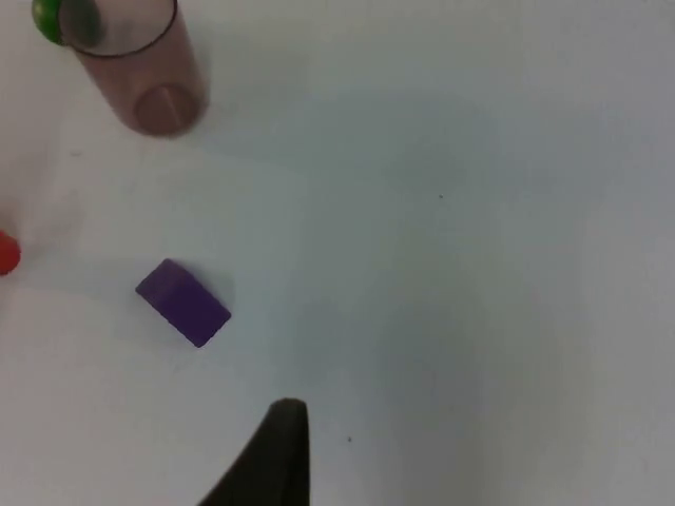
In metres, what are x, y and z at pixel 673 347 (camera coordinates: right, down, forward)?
(0.204, 0.046, 0.392)

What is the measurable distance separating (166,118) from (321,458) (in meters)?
0.237

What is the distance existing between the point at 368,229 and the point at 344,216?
0.061 ft

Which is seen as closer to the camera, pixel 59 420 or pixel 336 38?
pixel 59 420

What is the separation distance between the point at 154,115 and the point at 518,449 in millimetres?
303

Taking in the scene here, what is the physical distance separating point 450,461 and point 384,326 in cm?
8.8

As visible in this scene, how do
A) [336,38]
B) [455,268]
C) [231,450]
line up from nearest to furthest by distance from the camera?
[231,450] < [455,268] < [336,38]

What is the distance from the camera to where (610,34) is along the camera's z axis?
474 millimetres

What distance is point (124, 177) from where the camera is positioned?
0.439 m

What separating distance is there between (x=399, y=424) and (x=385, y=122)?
0.681ft

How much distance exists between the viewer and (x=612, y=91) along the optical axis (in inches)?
17.99

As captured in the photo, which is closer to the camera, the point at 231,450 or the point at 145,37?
the point at 231,450

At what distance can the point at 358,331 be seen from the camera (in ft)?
1.308

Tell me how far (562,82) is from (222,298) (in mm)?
283

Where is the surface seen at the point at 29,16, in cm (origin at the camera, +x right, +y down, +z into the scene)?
(-23.2, -19.3, 48.9)

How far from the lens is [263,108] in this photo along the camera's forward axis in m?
0.457

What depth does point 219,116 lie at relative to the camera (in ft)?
1.493

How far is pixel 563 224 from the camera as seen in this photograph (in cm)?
42.2

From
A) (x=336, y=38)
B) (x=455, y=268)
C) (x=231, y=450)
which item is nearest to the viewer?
(x=231, y=450)

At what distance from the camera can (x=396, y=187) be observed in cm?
43.3

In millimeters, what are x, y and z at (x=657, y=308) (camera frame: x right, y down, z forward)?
(198, 23, 401)

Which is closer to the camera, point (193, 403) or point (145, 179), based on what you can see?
point (193, 403)

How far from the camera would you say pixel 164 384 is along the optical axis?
389 mm
